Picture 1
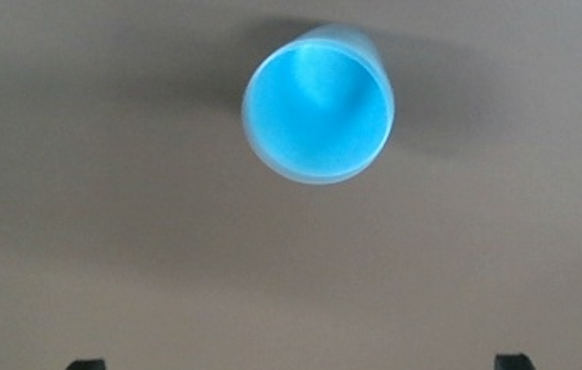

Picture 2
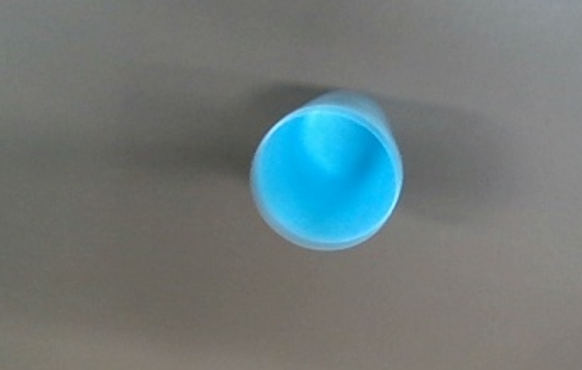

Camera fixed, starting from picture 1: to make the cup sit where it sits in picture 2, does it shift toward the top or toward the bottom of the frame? toward the bottom
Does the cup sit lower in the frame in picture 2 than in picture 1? yes
